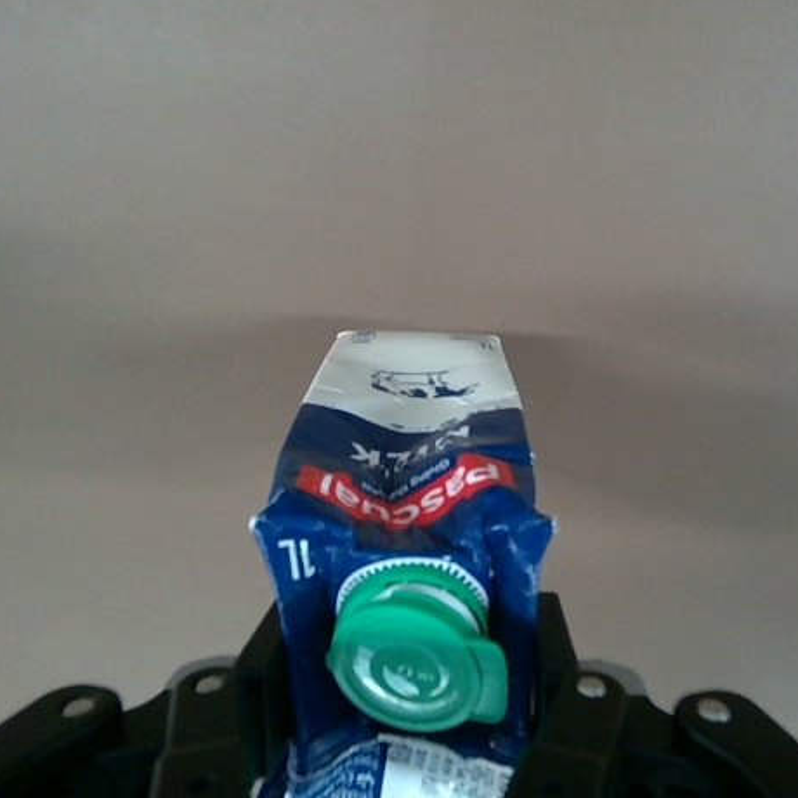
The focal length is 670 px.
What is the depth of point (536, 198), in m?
0.38
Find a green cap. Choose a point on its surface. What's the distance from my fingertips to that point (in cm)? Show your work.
Where the fingertips would meet: at (423, 628), depth ≈ 16.4 cm
Green cap: at (415, 660), depth ≈ 12.5 cm
Ahead = object depth - fingertip depth = 12.5 - 16.4 = -3.9 cm
Right of the fingertips ≈ 0.1 cm
Down from the fingertips ≈ -0.8 cm
Total distance = √(ahead² + right² + down²) = √((-3.9)² + 0.1² + (-0.8)²) = 4.0 cm
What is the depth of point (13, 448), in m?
0.44
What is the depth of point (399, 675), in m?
0.13
